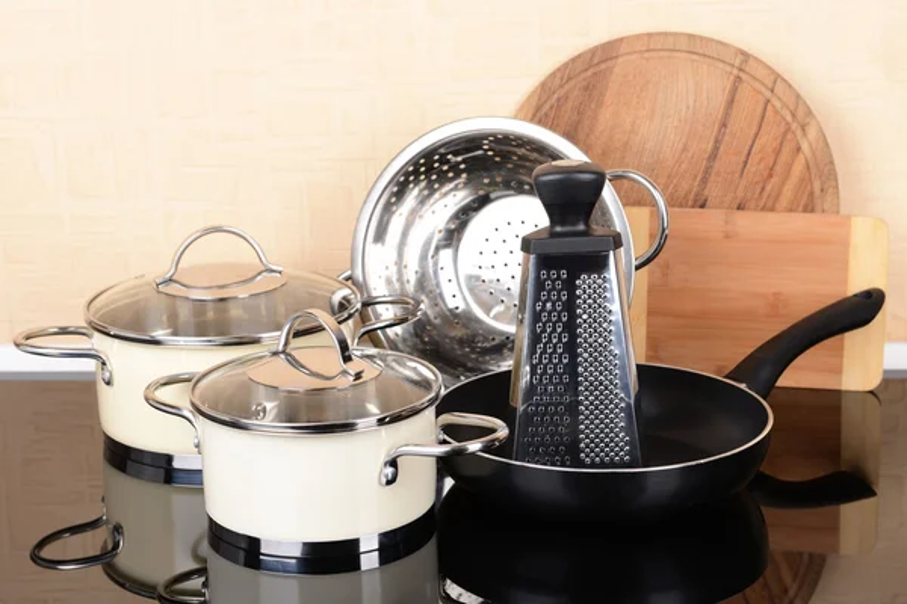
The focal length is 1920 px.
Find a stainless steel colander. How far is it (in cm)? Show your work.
Position in the image: (467, 236)
Edge pixels: (383, 345), (558, 136)
Span in pixels = sqrt((558 - 383)^2 + (345 - 136)^2) = 273 px
Actual span ≈ 22.1 cm
Distance from the camera = focal length * actual span / span in pixels = 1920 * 22.1 / 273 = 155.4 cm
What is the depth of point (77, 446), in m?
1.51
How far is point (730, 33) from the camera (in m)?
1.60
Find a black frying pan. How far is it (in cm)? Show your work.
Position in the image: (671, 437)
Edge pixels: (457, 482), (877, 313)
Span in pixels = sqrt((877 - 457)^2 + (482 - 313)^2) = 453 px
Actual span ≈ 32.4 cm
Distance from the camera = focal length * actual span / span in pixels = 1920 * 32.4 / 453 = 137.3 cm
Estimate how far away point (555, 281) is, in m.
1.31
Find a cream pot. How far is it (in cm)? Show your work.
Position in the image: (188, 332)
Edge pixels: (24, 351), (399, 299)
Span in pixels = sqrt((399 - 24)^2 + (351 - 299)^2) = 379 px
Actual span ≈ 27.4 cm
Distance from the camera = focal length * actual span / span in pixels = 1920 * 27.4 / 379 = 138.8 cm
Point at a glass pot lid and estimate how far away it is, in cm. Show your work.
Position in the image: (218, 299)
Edge pixels: (85, 311), (357, 293)
Span in pixels = sqrt((357 - 85)^2 + (311 - 293)^2) = 273 px
Actual span ≈ 19.8 cm
Distance from the camera = focal length * actual span / span in pixels = 1920 * 19.8 / 273 = 139.3 cm
